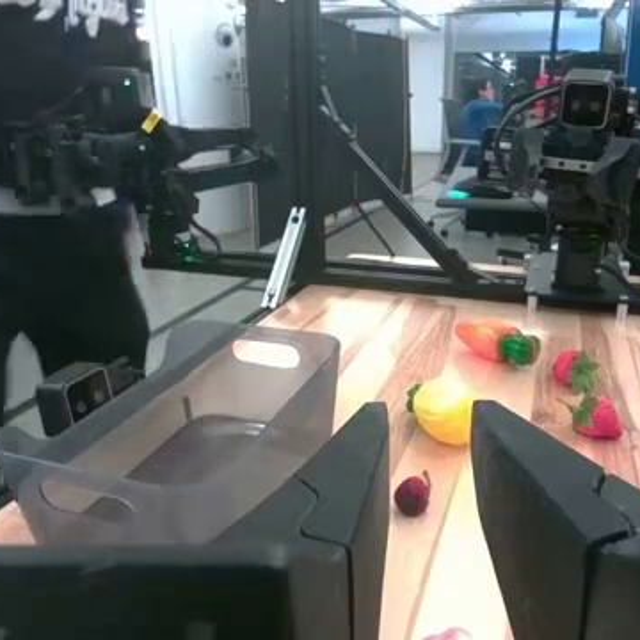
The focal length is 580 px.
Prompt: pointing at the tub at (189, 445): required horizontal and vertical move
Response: 15.2 centimeters left, then 18.6 centimeters down.

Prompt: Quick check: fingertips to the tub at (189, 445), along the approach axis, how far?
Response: 28.2 centimeters.

